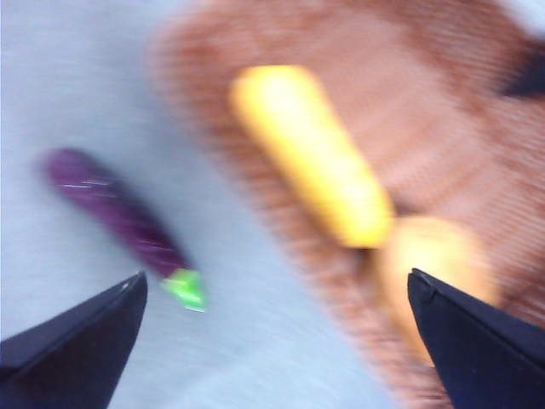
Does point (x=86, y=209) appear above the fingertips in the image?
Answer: Yes.
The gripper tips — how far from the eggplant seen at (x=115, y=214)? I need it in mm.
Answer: Distance is 216 mm.
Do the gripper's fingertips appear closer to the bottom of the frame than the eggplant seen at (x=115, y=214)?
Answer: Yes.
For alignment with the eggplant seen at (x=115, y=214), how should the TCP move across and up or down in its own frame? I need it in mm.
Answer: The gripper should go 129 mm left and 42 mm down.
